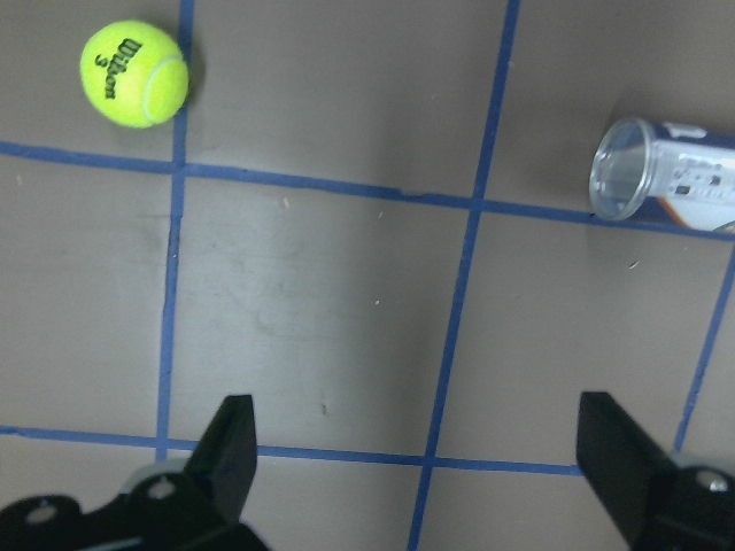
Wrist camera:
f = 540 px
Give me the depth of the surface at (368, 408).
18.7 inches
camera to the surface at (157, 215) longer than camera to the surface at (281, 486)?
no
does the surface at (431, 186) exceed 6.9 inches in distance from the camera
yes
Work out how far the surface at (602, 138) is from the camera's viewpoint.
17.2 inches
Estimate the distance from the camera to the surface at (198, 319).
17.4 inches
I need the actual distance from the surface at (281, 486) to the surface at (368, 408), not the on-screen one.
4.3 inches
